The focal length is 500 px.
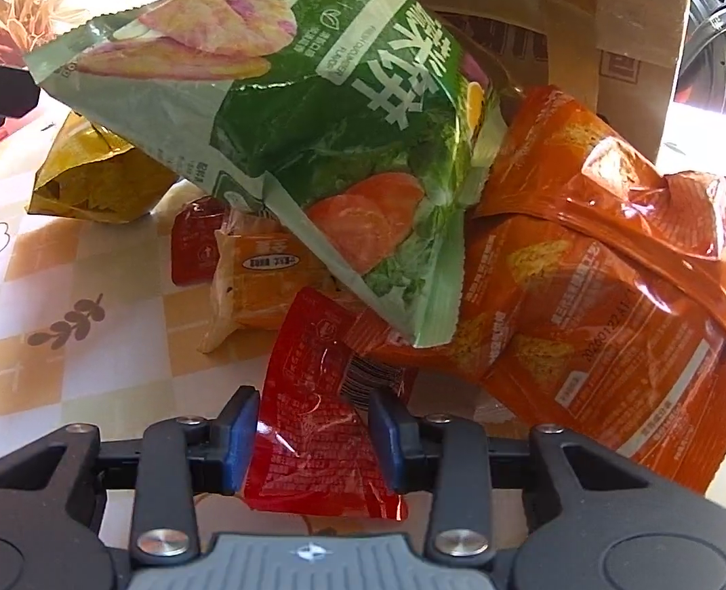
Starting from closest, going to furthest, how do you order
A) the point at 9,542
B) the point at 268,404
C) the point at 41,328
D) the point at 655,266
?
the point at 9,542
the point at 655,266
the point at 268,404
the point at 41,328

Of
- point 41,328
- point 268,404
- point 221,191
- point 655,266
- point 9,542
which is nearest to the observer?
point 9,542

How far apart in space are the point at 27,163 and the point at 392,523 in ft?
1.45

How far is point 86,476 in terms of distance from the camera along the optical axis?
7.0 centimetres

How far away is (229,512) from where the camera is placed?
15.9 cm

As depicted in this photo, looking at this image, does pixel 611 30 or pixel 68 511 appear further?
pixel 611 30

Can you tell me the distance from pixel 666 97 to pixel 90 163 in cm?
29.1

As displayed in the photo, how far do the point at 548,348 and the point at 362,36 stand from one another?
107mm

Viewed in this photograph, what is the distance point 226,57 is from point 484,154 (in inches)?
4.00

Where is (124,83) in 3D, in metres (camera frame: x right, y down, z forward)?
(-0.071, -0.064, 0.131)

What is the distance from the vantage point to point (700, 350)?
0.371 feet

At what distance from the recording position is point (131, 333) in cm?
22.6

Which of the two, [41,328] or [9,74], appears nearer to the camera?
[9,74]

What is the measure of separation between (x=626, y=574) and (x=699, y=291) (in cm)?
9.3

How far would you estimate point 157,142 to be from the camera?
14.7cm

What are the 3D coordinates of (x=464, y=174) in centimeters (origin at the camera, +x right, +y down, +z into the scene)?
(3.3, -3.8, 15.6)

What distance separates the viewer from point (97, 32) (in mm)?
136

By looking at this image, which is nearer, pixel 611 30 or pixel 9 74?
pixel 9 74

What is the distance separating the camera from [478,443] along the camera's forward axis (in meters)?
0.09

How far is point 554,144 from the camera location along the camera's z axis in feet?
0.51

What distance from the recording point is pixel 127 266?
0.867 ft

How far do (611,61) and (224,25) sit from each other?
181mm

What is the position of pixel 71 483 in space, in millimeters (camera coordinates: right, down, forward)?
(-43, 29, 64)
